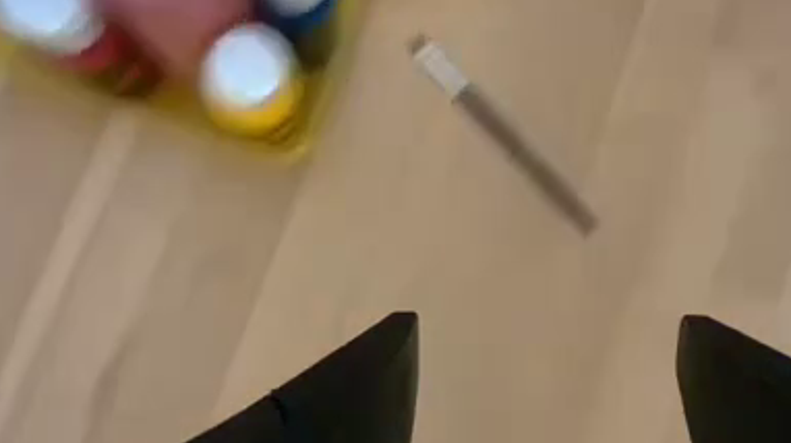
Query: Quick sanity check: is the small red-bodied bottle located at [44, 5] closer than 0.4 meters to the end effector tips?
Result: Yes.
